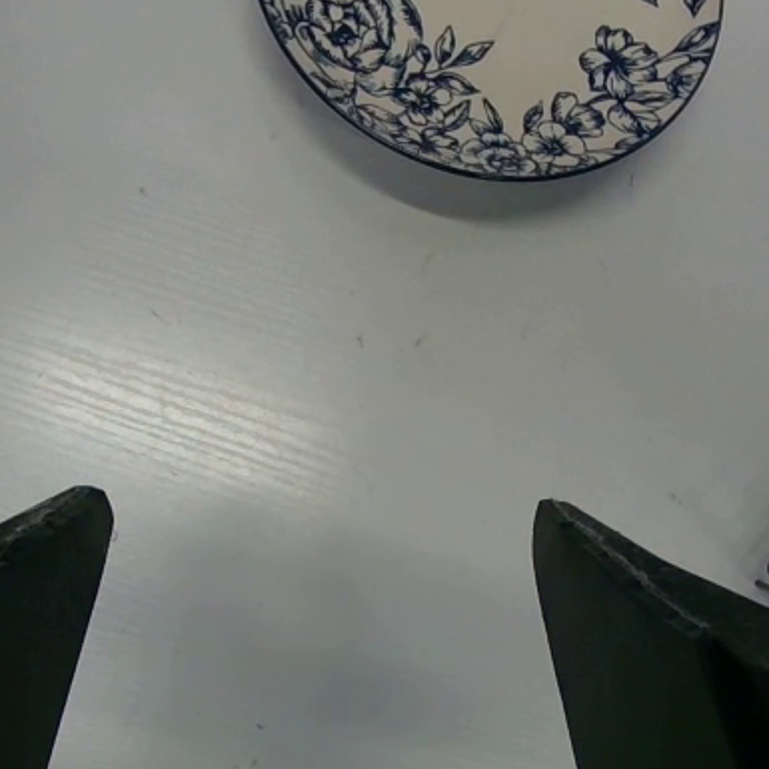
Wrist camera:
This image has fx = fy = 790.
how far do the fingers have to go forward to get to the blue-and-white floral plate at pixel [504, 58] Close to 268mm.
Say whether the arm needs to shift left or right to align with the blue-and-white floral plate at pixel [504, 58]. Right!
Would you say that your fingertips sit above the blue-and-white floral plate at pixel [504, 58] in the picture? No.
